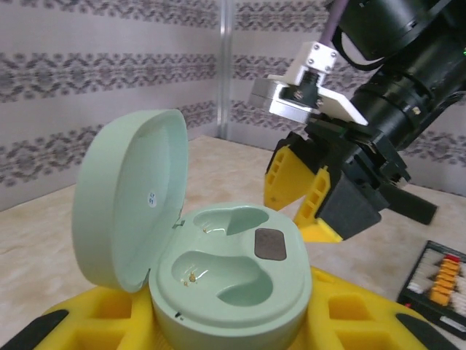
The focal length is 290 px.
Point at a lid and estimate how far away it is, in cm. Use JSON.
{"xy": [133, 174], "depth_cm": 7.7}
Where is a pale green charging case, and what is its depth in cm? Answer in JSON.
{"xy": [226, 270], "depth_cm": 7.6}
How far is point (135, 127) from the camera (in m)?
0.06
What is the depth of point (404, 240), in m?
0.44
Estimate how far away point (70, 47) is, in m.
0.49
